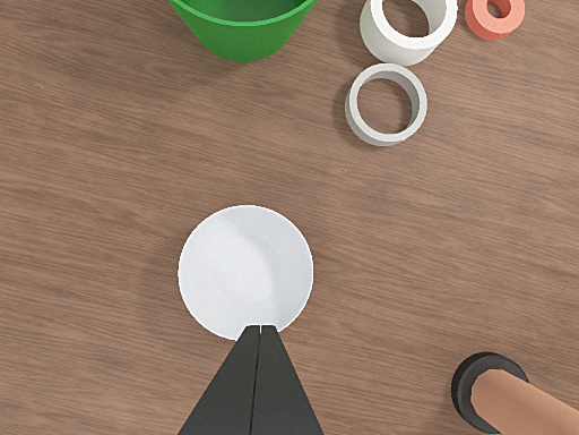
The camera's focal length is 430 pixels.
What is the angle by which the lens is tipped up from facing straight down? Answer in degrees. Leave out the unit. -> 6
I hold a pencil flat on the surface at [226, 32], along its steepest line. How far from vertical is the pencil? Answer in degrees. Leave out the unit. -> 10
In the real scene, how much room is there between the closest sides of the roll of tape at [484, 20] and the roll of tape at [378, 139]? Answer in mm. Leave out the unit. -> 110
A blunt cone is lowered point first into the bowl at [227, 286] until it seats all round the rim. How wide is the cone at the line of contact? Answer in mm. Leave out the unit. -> 137
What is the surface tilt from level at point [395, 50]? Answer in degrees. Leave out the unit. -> 89
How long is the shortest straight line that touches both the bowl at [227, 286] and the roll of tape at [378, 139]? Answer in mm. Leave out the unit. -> 141
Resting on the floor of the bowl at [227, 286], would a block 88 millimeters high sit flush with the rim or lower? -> No
